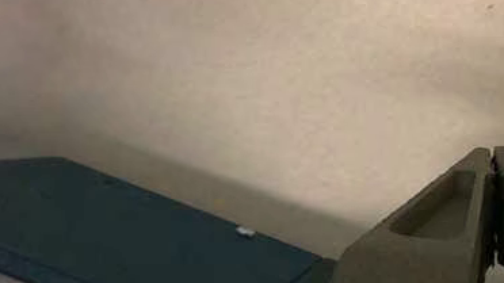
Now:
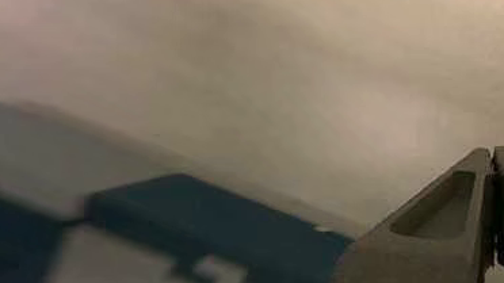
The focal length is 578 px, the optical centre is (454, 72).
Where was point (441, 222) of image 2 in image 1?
on the gripper
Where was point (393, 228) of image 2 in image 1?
on the gripper
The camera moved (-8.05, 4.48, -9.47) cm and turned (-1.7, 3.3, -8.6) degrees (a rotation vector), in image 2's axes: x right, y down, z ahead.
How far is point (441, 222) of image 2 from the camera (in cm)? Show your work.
Match in image 1: it moves with the camera, so can't triangulate
Depth by eye ≈ 9.4 cm
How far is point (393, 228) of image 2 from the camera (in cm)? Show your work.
Match in image 1: it moves with the camera, so can't triangulate
Depth by eye ≈ 9.1 cm
